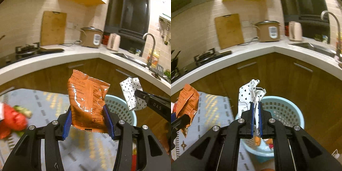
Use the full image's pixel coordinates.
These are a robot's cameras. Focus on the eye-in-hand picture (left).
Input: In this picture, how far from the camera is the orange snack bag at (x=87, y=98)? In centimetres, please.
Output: The depth is 11.8 cm.
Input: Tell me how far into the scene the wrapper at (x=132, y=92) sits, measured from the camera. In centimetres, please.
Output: The depth is 19.5 cm.
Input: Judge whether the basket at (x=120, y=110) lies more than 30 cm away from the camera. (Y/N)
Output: Y
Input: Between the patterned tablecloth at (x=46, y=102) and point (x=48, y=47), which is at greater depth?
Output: Point (x=48, y=47) is farther.
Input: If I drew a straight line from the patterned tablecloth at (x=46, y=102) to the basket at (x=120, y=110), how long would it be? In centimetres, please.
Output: Best guess: 40.2 cm.
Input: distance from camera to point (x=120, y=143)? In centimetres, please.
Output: Somewhere near 4.8 cm.
